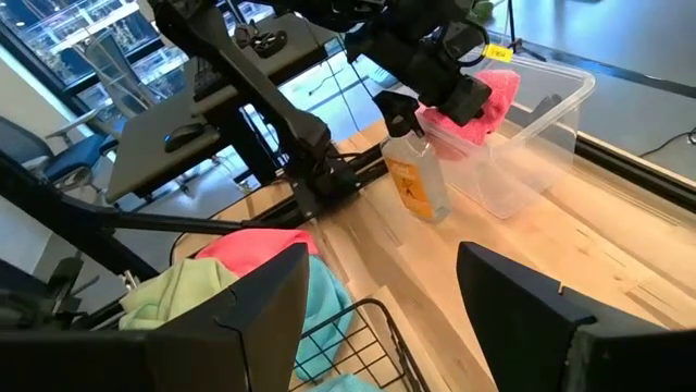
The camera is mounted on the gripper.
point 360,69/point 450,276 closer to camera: Point 450,276
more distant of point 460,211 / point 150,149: Point 150,149
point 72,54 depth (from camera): 2879 mm
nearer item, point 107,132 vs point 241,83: Point 241,83
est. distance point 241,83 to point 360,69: 2778 mm
